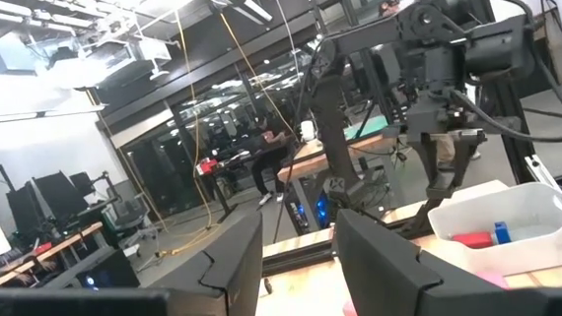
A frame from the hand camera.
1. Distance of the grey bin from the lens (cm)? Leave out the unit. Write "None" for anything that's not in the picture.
59
